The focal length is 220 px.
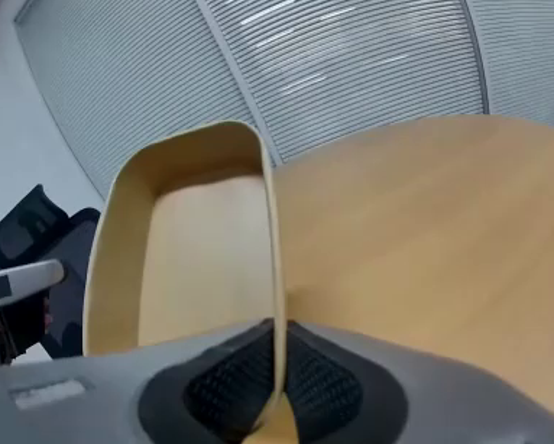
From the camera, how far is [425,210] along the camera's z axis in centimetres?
34.1

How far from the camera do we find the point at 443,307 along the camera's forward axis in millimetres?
205

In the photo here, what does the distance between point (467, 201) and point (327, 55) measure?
2.921 feet

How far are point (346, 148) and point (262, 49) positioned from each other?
0.596 m

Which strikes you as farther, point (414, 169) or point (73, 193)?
point (73, 193)

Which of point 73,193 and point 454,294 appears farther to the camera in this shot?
point 73,193

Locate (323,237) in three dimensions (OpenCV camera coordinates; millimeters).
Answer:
(88, 30, 408)

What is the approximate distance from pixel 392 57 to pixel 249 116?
0.745 metres

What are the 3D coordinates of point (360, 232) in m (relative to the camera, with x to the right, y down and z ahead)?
(0.149, 0.018, 0.374)

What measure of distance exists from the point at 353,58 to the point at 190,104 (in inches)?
31.78

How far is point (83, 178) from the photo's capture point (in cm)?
112.7

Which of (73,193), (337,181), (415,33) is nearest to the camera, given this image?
(337,181)

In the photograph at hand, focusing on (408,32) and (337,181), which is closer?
(337,181)

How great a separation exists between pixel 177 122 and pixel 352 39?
3.055 ft

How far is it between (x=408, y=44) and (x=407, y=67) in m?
0.113

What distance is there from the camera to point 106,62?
2.662 feet

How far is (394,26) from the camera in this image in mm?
725

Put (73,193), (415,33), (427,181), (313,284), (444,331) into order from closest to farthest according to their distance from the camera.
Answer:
(444,331) → (313,284) → (427,181) → (415,33) → (73,193)

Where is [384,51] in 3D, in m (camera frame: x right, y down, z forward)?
(0.499, -0.784, 0.794)

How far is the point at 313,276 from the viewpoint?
33.7cm

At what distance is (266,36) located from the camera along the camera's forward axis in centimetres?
79.3

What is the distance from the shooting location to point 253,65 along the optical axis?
0.861 meters

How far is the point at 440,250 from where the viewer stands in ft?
0.870
